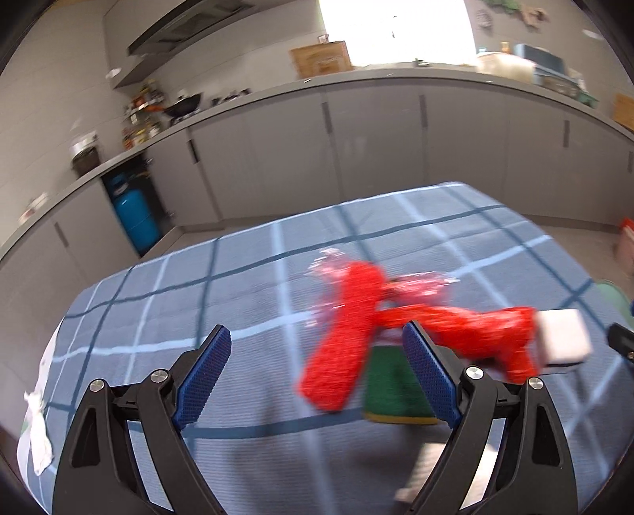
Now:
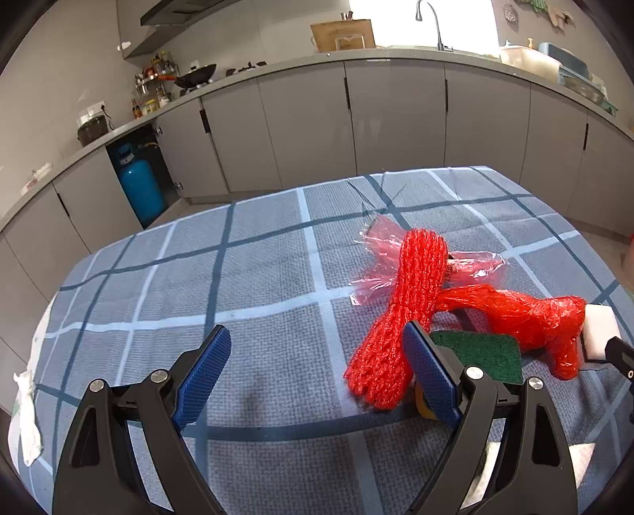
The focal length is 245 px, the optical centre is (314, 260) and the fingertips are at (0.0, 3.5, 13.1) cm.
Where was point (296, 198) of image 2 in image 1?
[271, 232]
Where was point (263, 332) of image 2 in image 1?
[239, 351]
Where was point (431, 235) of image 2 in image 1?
[366, 265]
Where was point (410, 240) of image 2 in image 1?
[348, 271]
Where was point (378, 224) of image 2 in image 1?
[328, 256]
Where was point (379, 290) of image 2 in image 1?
[332, 313]
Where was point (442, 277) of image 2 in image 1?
[380, 300]
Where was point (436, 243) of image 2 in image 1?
[370, 272]
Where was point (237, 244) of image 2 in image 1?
[221, 276]
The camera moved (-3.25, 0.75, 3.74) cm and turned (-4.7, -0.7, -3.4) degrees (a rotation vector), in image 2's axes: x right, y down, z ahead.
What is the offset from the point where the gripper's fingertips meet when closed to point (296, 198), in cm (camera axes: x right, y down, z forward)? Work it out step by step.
Same point in image 1: (271, 232)
Lens distortion: small
Corrected for the turn = (271, 232) rotated by (4.7, 0.7, 3.4) degrees = (276, 209)
Disparity in x = 276 - 296 = -20 px
Pixels from centre = 276 - 314 = -38 px
Depth = (focal length × move right - pixels from centre × move ahead) / disparity = (245 × (-3.25) - (-38) × 3.74) / (-20) = (-796.25 - (-142.12)) / (-20) = -654.13 / (-20) = 32.7 cm
Right of the camera = (x - centre x) × depth / focal length = (296 - 314) × 32.7 / 245 = -2.4 cm
Down from the camera = (y - centre y) × depth / focal length = (198 - 260) × 32.7 / 245 = -8.3 cm
Offset = (right, down, depth) - fingertips = (-2.4, -8.3, 32.7) - (0.0, 3.5, 13.1) = (-2.4, -11.8, 19.6) cm
Would the fingertips close on that exact spot? no
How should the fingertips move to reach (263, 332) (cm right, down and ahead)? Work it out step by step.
Same point in image 1: (239, 351)
Lens distortion: too large to triangulate
Estimated depth ≈ 18.6 cm
Right of the camera ≈ -4.0 cm
Down from the camera ≈ 5.7 cm
Offset = (right, down, depth) - fingertips = (-4.0, 5.7, 18.6) - (0.0, 3.5, 13.1) = (-4.0, 2.2, 5.5) cm
Would the fingertips close on that exact spot? no
